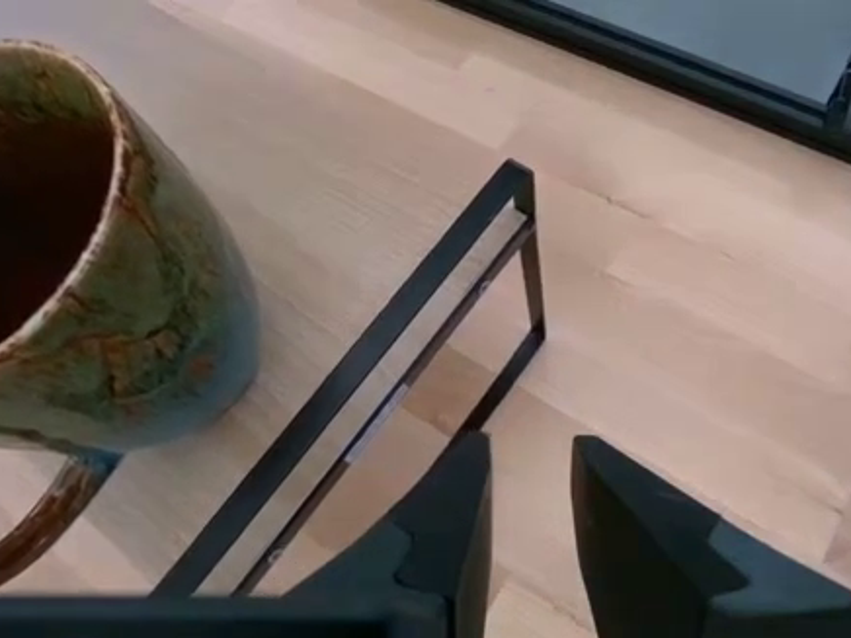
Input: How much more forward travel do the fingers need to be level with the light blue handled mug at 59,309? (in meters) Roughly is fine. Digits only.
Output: 0.04
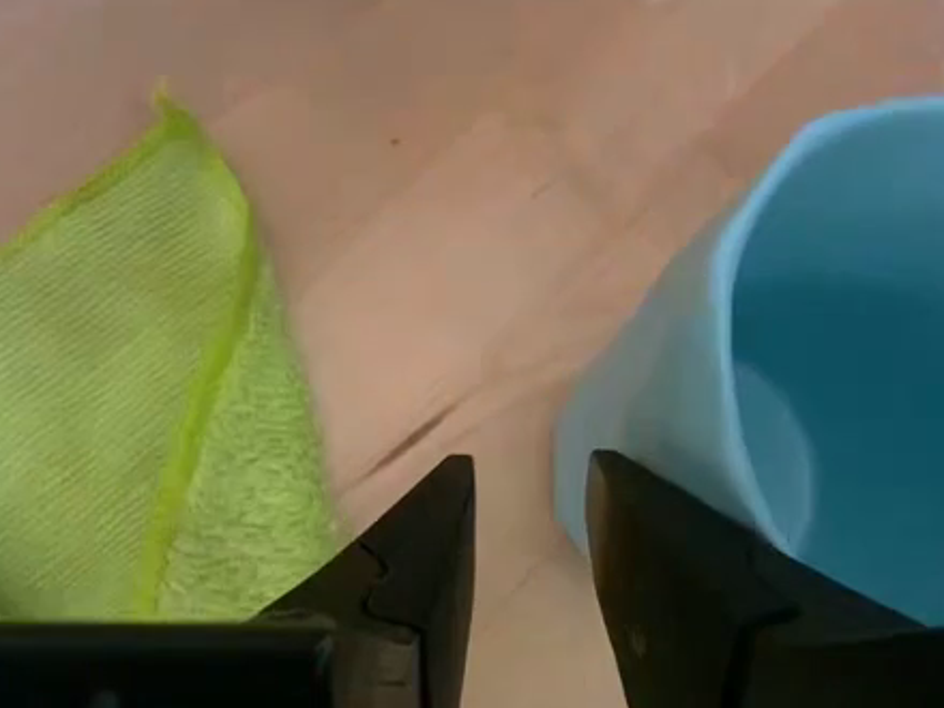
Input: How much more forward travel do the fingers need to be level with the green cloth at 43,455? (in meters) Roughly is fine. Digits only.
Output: 0.04
